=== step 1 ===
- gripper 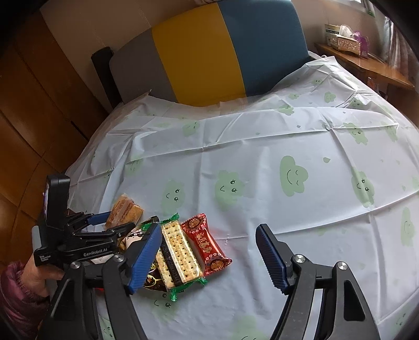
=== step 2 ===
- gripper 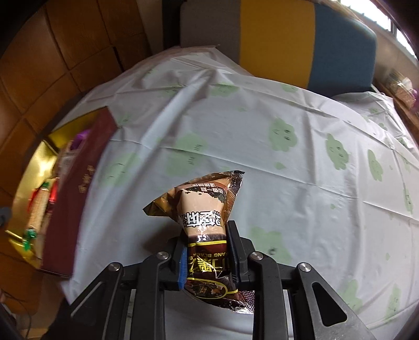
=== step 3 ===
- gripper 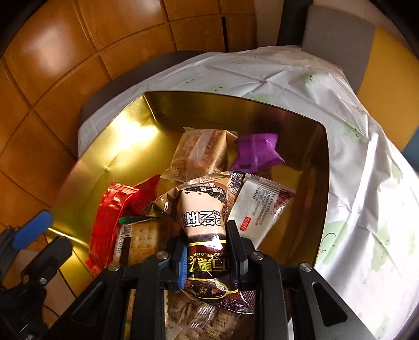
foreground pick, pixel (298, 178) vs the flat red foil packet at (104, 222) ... flat red foil packet at (104, 222)
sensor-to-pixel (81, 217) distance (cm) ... 18.1
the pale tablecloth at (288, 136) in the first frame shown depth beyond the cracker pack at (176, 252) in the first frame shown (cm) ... 6.9
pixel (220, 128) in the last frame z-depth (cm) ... 22.0
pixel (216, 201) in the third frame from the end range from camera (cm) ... 22.9
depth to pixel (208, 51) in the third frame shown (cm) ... 46.4
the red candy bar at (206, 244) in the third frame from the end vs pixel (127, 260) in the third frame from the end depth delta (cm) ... 11.4
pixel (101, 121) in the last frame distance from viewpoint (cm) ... 30.7
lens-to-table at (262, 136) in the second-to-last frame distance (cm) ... 20.0
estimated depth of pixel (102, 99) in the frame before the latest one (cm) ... 36.0
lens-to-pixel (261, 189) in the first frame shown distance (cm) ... 21.7
